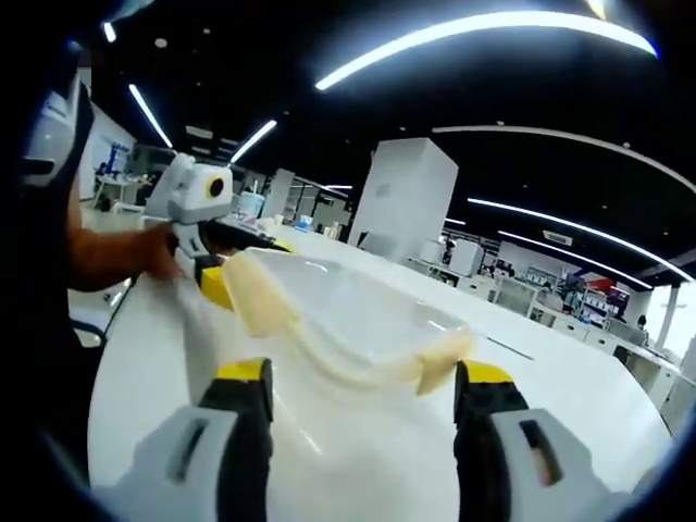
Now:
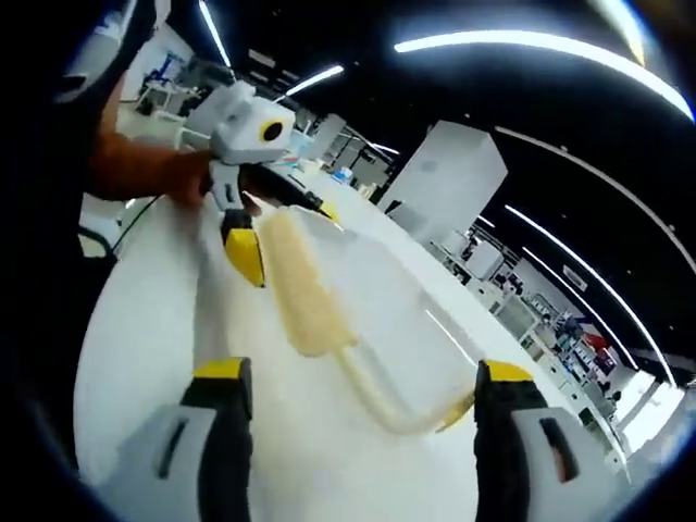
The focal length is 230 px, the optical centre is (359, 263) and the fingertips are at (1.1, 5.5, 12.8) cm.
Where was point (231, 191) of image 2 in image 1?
[195, 243]
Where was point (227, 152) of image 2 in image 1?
[184, 213]
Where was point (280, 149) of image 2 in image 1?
[227, 203]
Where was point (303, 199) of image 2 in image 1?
[257, 240]
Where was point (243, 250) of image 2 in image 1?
[216, 285]
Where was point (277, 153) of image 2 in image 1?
[227, 208]
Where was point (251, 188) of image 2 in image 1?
[215, 248]
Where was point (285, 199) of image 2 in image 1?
[242, 246]
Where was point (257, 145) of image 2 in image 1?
[206, 202]
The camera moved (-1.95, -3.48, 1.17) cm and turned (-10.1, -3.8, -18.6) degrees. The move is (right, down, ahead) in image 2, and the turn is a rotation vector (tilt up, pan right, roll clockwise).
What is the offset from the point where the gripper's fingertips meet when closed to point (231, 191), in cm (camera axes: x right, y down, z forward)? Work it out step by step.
Same point in image 1: (195, 243)
Lens distortion: too large to triangulate
Estimated depth ≈ 16.9 cm
Right of the camera ≈ -11.2 cm
Down from the camera ≈ -6.2 cm
Offset = (right, down, depth) - fingertips = (-11.2, -6.2, 16.9) - (1.1, 5.5, 12.8) = (-12.3, -11.7, 4.1) cm
Between the fingers? no
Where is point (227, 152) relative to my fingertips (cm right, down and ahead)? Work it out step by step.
Same point in image 1: (184, 213)
Lens distortion: too large to triangulate
Estimated depth ≈ 15.1 cm
Right of the camera ≈ -11.0 cm
Down from the camera ≈ -9.3 cm
Offset = (right, down, depth) - fingertips = (-11.0, -9.3, 15.1) - (1.1, 5.5, 12.8) = (-12.1, -14.8, 2.3) cm
Between the fingers? no
